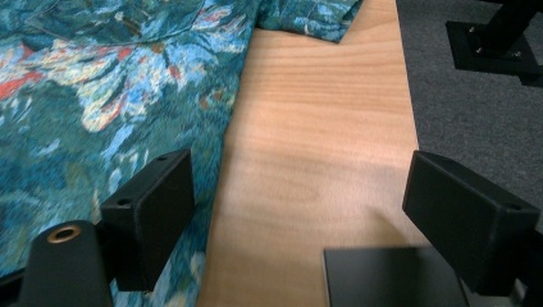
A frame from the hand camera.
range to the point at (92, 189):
11.6 centimetres
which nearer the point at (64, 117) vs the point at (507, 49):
The point at (64, 117)
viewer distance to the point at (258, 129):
13.3 centimetres
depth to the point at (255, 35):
17.0 centimetres
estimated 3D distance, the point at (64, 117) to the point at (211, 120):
7.2 centimetres
